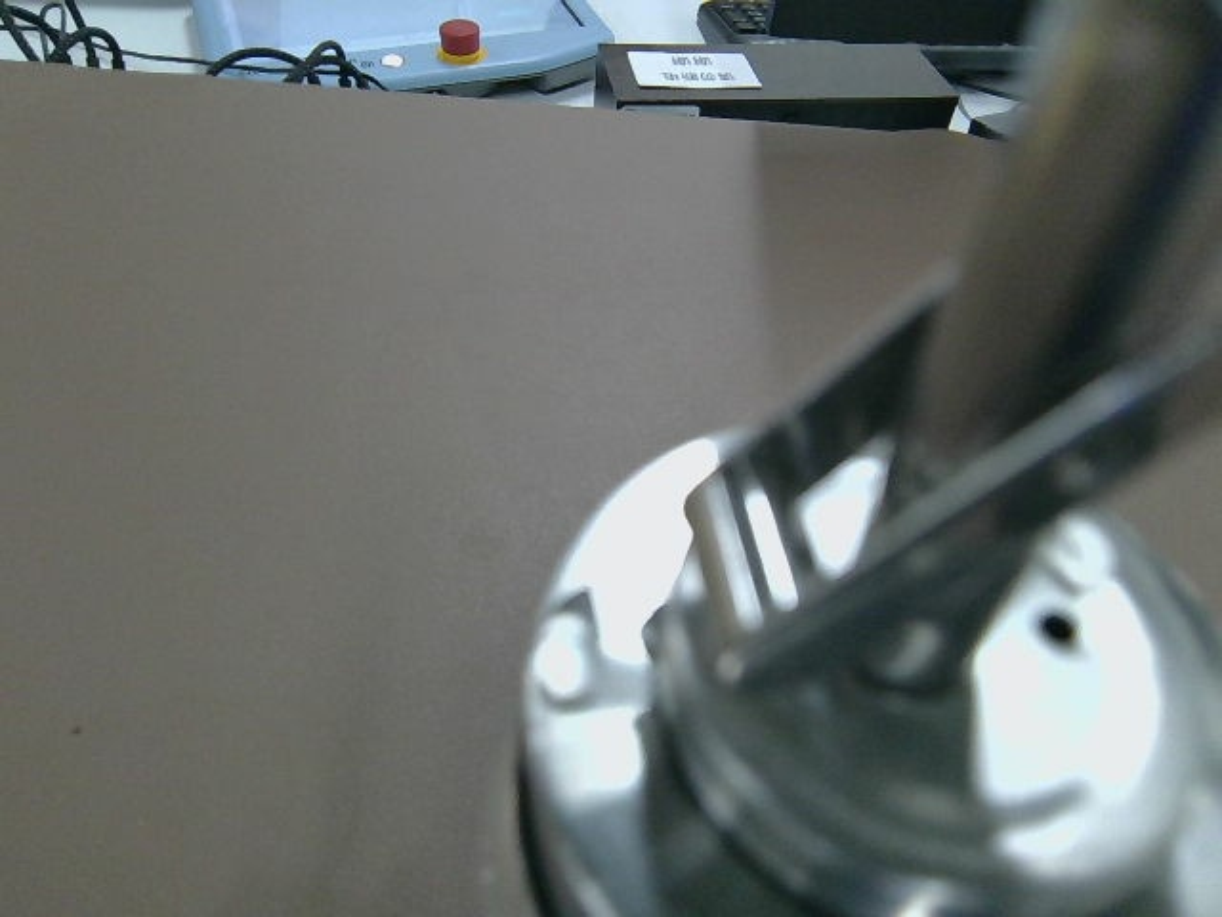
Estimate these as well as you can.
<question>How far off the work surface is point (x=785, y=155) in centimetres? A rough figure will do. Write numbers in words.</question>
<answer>zero centimetres</answer>
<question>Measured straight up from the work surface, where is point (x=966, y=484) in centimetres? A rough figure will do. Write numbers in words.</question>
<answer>twelve centimetres</answer>
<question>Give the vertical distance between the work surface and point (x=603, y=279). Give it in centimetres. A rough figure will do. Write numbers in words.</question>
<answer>zero centimetres</answer>
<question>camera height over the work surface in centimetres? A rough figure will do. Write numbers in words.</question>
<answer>twenty-two centimetres</answer>
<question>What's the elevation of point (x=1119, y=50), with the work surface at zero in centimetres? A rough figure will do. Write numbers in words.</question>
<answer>eighteen centimetres</answer>
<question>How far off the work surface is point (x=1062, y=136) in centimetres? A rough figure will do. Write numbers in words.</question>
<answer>seventeen centimetres</answer>
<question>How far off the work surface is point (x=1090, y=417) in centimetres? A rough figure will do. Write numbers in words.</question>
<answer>fourteen centimetres</answer>
